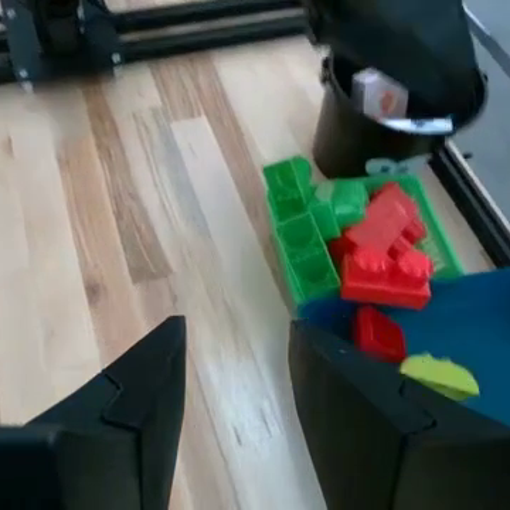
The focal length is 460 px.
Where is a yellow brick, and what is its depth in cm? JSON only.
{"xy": [438, 376], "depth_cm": 37.3}
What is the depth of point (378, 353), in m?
0.379
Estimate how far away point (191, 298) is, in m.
0.432
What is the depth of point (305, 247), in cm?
36.9
